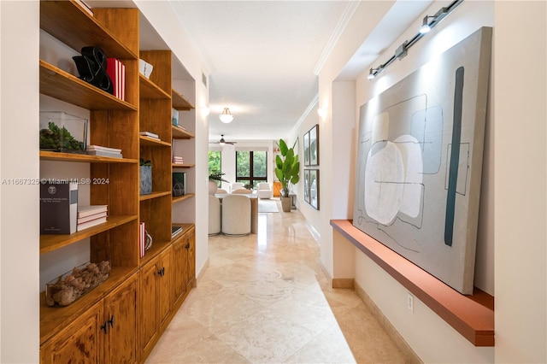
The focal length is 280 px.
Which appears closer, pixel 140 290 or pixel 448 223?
pixel 448 223

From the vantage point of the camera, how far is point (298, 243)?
5.16 metres

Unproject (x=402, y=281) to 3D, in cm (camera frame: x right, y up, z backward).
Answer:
(75, -58, -165)

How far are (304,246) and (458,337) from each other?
355cm

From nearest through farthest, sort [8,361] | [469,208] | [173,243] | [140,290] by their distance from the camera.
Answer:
[8,361]
[469,208]
[140,290]
[173,243]

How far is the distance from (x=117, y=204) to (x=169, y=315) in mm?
1130

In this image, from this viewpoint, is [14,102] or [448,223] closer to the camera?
[14,102]

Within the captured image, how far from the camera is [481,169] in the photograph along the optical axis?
134 centimetres

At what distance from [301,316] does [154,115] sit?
7.47 feet

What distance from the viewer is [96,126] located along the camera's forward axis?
190 cm

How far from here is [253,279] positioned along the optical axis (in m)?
3.48

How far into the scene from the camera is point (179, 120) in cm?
317

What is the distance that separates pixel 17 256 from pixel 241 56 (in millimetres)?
3055

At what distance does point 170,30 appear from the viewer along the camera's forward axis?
240cm

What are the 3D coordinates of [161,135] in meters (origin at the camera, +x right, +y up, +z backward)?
(-1.01, 0.42, -2.56)

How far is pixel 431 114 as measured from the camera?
1.67 meters

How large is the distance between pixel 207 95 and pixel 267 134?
7.21m

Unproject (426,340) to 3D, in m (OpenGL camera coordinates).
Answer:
(0.97, -1.01, -1.79)

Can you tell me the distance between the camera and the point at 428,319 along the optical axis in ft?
5.83

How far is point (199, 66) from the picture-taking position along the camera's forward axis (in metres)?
3.29

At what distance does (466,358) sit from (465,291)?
38cm

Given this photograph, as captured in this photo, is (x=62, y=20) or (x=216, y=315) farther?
(x=216, y=315)

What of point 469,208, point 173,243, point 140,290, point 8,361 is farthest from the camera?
point 173,243
